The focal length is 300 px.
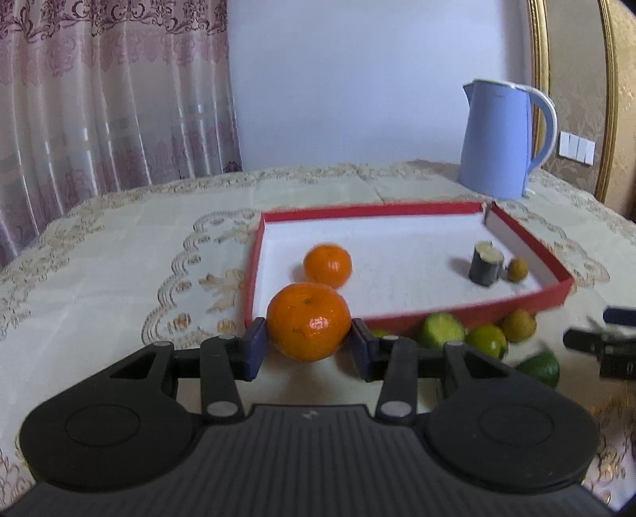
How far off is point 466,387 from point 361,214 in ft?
1.012

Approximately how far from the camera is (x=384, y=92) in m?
1.006

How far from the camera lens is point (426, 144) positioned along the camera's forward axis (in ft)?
3.529

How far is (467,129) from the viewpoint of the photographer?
0.499 metres

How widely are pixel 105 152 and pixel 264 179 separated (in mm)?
607

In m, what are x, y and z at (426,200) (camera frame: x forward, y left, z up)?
(0.470, -0.196, 0.088)

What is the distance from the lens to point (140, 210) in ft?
1.570

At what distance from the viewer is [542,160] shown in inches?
16.94

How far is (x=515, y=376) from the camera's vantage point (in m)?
0.063

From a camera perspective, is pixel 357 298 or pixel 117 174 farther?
pixel 117 174

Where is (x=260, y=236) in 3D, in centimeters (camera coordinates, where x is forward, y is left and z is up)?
(31.7, 5.4, 1.7)

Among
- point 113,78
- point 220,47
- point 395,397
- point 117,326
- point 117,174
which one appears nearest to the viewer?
point 395,397

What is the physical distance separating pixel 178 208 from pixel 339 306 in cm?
42.4

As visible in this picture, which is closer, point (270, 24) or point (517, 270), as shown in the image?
point (517, 270)

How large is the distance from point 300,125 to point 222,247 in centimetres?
97.0

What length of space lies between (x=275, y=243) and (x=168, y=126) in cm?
84.2

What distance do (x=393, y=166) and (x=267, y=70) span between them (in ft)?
2.622

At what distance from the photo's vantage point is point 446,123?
100.7cm

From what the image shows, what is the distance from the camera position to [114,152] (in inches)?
30.59

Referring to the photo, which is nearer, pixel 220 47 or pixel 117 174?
pixel 117 174

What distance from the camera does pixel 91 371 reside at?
0.606 ft

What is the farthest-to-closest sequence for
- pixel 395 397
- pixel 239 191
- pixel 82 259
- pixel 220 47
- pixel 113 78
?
pixel 220 47 > pixel 113 78 > pixel 239 191 > pixel 82 259 > pixel 395 397

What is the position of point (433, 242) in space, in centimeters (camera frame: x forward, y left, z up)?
(34.0, -14.9, 1.2)
